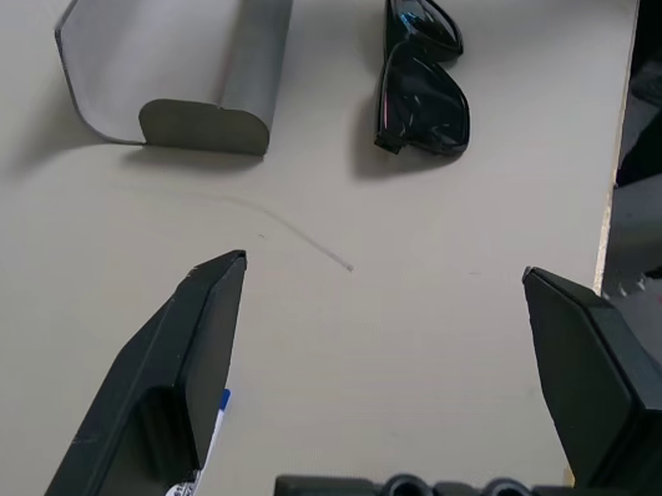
I want to know how far pixel (455, 338) is from pixel (353, 295).
a) 99 millimeters
b) 45 millimeters
Answer: b
What's the depth of pixel (455, 338) in this frame?
a) 199 millimeters
b) 108 millimeters
Answer: a
Could you estimate how far pixel (539, 233) is from the camera?
a) 1522 millimeters
b) 816 millimeters
c) 438 millimeters
d) 235 millimeters
Answer: d
whats closer to the camera pixel (222, 10) or pixel (658, 441)
a) pixel (658, 441)
b) pixel (222, 10)
Answer: a
Looking at this photo, is pixel (353, 295) farther from the camera than pixel (433, 30)?
a) Yes
b) No
Answer: b
What's the spatial distance between pixel (658, 441) and pixel (433, 30)?
a) 72 millimeters
b) 138 millimeters
c) 38 millimeters
d) 264 millimeters
Answer: d
Tell me how far it is between pixel (539, 233) and pixel (134, 480).
a) 449 millimeters
b) 100 millimeters
c) 211 millimeters
d) 952 millimeters
Answer: c
How much distance separates the camera from pixel (134, 480)?
a) 139 millimeters
b) 74 millimeters
Answer: b
